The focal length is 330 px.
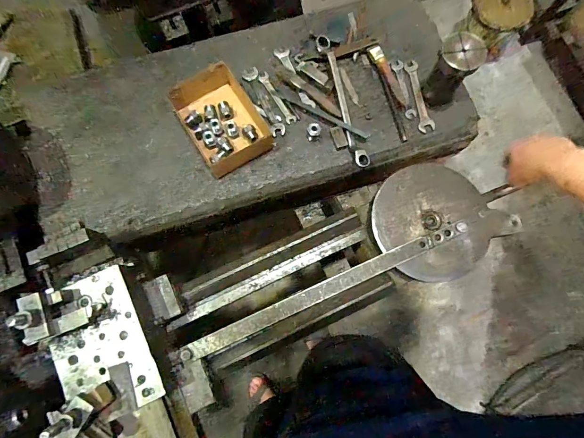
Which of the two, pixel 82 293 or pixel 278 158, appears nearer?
pixel 82 293

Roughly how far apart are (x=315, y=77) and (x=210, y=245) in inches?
13.74

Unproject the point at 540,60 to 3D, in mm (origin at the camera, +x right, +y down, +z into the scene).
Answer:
(1194, -762, 1588)

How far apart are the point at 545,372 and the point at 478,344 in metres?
0.233

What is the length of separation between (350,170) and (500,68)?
1.529 meters

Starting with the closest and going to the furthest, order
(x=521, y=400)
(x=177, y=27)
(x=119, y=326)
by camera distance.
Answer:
1. (x=119, y=326)
2. (x=177, y=27)
3. (x=521, y=400)

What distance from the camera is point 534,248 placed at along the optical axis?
4.900ft

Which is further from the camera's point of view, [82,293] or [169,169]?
[169,169]

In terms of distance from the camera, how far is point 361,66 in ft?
2.039

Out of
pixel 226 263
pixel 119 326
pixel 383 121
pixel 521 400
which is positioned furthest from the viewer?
pixel 521 400

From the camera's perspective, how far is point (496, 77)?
1633 mm

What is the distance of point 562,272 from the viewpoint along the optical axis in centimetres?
142.7

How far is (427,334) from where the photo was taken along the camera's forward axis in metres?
1.347

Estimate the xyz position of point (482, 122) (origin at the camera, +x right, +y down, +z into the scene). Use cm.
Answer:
(86.5, -44.1, 149.7)

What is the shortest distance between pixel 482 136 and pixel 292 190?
1.255 meters

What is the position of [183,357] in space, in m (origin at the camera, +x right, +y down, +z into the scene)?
(-0.153, 0.196, 0.467)

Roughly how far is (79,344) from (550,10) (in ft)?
6.740

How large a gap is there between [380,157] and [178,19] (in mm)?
500

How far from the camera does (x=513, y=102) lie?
1.635 metres

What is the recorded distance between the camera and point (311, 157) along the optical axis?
582mm

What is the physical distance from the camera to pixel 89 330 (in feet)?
1.402

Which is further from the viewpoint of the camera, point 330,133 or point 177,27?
point 177,27

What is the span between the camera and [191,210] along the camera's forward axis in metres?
0.547
